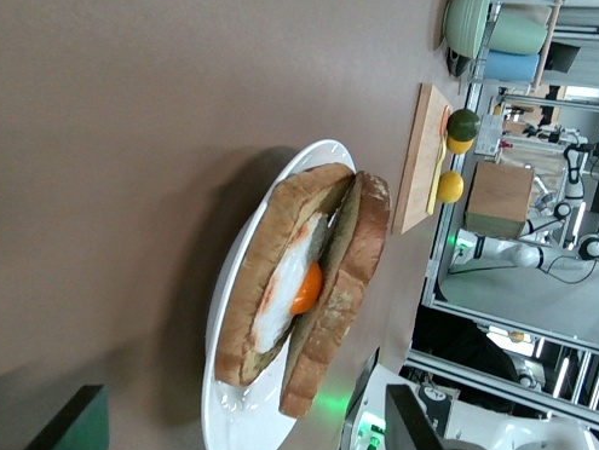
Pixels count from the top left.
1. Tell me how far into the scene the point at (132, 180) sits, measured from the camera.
Close to 19.0 cm.
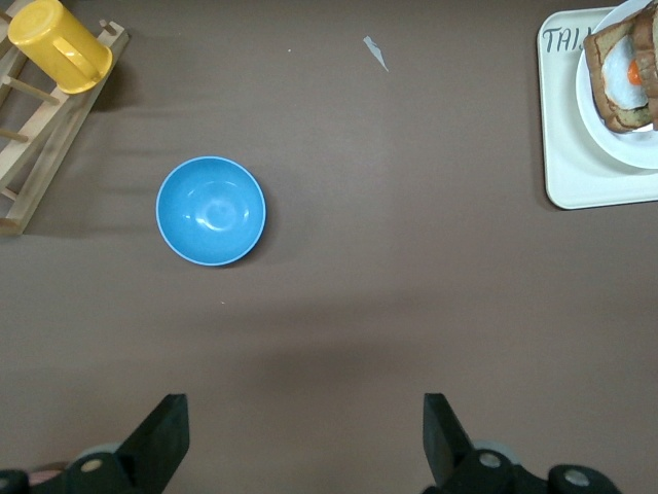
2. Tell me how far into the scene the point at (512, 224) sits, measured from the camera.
Close to 56.0 cm.
